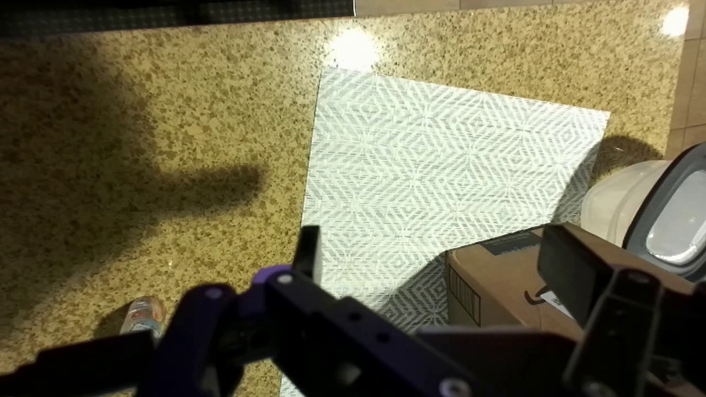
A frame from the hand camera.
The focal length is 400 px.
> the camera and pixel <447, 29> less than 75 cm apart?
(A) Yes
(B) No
A
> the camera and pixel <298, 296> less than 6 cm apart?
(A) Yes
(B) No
B
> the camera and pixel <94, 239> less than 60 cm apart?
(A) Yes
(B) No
A
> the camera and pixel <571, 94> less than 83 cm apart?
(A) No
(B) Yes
B
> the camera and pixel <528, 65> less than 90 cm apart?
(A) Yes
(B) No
A
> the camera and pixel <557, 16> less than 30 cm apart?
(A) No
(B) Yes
A
